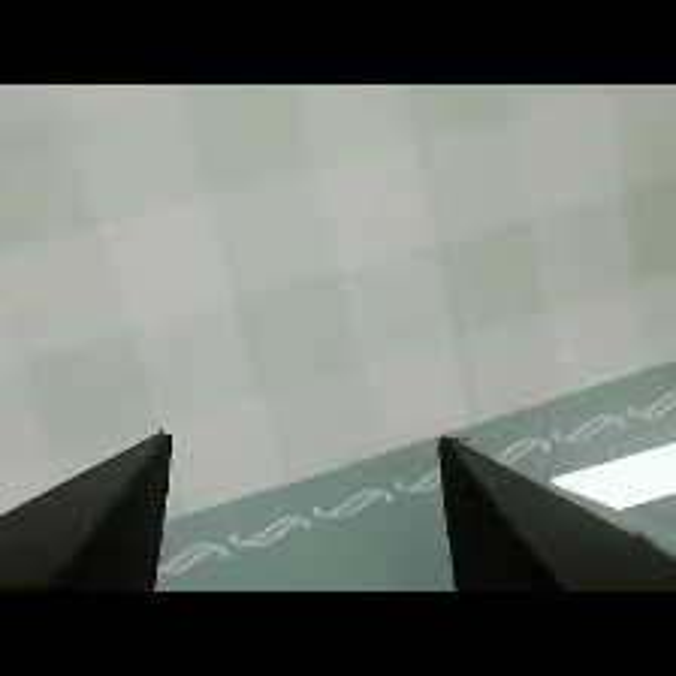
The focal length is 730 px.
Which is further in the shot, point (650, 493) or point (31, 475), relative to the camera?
point (650, 493)

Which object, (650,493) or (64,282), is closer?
(64,282)

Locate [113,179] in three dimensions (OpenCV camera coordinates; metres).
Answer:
(-0.068, -0.057, 0.243)

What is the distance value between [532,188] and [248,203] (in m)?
0.106

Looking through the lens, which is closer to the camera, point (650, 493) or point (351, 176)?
point (351, 176)

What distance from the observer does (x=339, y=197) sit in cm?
25.8

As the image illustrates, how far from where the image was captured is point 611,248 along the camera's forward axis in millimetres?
283

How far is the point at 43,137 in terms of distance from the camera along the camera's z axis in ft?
0.776

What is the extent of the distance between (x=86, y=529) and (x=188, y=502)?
19.9cm

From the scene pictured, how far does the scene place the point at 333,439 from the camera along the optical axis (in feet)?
0.915

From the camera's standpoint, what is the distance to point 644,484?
31.3 cm

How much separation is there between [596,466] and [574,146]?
132mm

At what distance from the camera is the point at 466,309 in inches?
10.89

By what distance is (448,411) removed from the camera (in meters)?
0.286

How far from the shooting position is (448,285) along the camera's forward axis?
10.75 inches

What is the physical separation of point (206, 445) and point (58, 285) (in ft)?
0.255

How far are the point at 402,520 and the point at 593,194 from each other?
14.8 centimetres

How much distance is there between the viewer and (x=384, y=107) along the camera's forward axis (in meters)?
0.255

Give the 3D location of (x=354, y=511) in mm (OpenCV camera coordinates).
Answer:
(16, 65, 289)

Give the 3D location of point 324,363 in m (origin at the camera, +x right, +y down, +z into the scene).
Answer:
(0.004, 0.005, 0.271)

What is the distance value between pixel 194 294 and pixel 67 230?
0.047 metres
